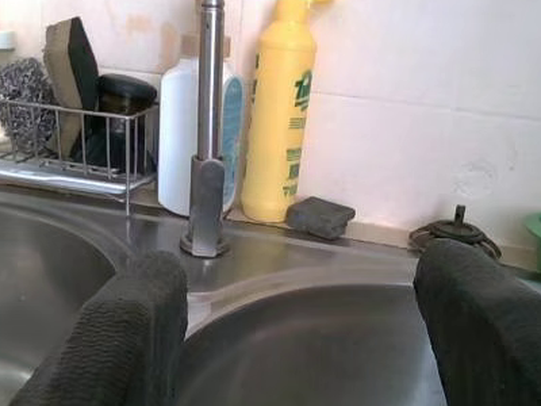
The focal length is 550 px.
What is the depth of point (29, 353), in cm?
47.6
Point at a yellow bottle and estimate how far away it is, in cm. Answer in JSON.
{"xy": [287, 46], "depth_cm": 44.3}
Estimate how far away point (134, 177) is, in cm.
49.3
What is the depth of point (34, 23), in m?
0.52
